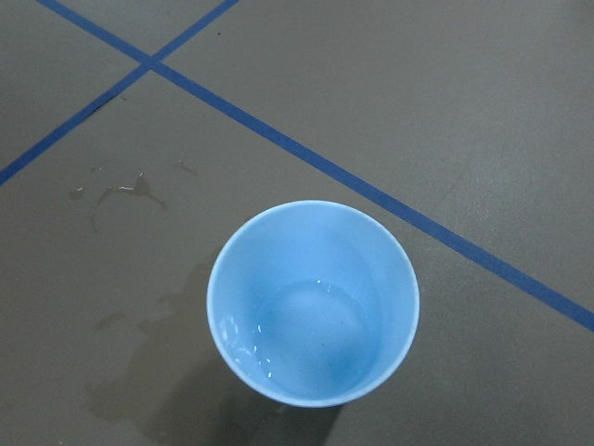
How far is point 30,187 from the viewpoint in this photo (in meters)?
0.279

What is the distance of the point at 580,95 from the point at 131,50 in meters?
0.342

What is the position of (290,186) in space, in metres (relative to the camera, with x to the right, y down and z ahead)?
(-0.004, -0.023, 0.277)

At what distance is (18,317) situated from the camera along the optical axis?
23.8cm

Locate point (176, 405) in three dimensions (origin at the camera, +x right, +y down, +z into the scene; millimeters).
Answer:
(-61, 93, 215)

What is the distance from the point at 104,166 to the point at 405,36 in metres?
0.248

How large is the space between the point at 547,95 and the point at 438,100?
0.262ft

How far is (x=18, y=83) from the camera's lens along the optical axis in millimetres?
324

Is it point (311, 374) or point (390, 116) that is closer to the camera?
point (311, 374)

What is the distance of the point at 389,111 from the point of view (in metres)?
0.305

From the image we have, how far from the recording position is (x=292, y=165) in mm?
284

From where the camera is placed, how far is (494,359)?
224 millimetres

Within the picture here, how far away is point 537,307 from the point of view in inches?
9.31

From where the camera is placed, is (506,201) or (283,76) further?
(283,76)

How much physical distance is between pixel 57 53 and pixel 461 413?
377mm

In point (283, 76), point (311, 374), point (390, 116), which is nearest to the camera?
point (311, 374)

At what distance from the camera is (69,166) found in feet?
0.939

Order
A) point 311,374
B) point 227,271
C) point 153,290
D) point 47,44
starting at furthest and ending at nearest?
point 47,44, point 153,290, point 311,374, point 227,271

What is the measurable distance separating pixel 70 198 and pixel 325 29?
23.1 cm

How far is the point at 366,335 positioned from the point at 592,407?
11.7 cm

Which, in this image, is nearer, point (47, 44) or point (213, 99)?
point (213, 99)

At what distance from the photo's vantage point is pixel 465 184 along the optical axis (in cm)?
27.5

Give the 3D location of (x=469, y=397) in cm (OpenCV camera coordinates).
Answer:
(8.6, 8.8, 21.5)
